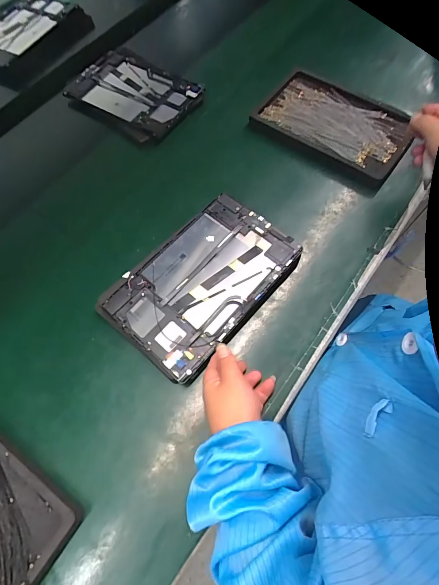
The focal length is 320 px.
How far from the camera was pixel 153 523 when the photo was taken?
0.34m

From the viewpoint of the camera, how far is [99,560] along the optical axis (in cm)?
33.0

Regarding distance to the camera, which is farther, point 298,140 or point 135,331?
point 298,140

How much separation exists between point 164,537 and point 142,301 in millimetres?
264

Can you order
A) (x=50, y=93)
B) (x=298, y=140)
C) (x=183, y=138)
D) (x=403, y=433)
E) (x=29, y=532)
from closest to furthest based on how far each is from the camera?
(x=403, y=433) < (x=29, y=532) < (x=298, y=140) < (x=183, y=138) < (x=50, y=93)

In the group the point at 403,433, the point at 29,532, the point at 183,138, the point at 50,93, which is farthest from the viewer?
the point at 50,93

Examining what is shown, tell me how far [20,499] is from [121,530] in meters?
0.12

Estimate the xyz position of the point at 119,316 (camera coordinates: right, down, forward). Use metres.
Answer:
(-0.128, 0.030, 0.415)

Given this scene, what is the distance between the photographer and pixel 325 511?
21.4cm

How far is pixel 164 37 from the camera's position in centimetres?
76.1

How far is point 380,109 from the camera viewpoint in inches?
20.75

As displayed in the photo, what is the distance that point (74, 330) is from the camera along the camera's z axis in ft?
1.48

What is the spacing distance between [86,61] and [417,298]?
1.22m

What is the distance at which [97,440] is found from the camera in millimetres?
383

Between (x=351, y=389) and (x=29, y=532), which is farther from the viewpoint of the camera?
(x=29, y=532)

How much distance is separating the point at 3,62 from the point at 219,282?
2.398ft

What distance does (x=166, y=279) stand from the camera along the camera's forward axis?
1.433ft

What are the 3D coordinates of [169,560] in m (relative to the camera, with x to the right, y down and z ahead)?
(-0.051, 0.272, 0.328)

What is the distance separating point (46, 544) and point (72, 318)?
0.26m

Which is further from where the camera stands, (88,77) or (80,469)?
(88,77)

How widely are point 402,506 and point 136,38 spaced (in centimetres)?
92.8

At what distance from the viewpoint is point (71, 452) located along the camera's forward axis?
379 mm

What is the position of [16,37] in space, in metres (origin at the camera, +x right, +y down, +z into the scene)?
(-0.453, -0.567, 0.718)
